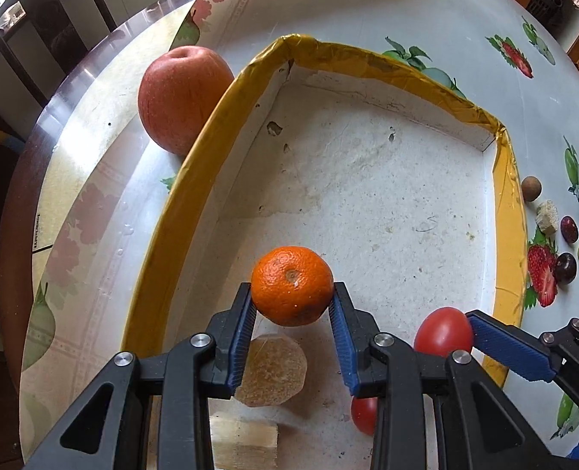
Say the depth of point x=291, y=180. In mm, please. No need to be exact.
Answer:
163 mm.
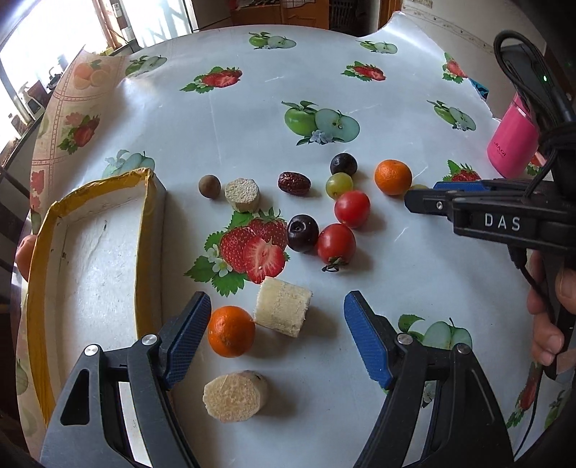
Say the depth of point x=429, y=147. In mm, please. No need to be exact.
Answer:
215 mm.
